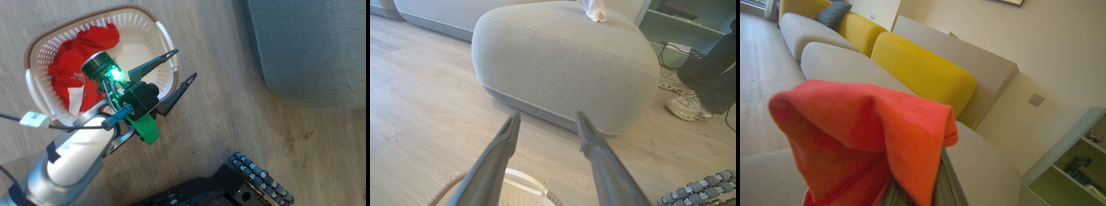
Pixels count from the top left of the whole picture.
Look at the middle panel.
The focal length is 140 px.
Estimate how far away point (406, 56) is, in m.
0.788
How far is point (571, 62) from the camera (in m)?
0.365
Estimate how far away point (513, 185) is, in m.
0.273
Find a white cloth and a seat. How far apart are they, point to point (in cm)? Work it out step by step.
White cloth: at (594, 11), depth ≈ 40.7 cm
Seat: at (564, 65), depth ≈ 37.4 cm
Difference across the image ≈ 19.3 cm
Depth difference = 40.7 − 37.4 = 3.3 cm
Total distance = √(difference across the image² + depth difference²) = √(19.3² + 3.3²) = 19.6 cm
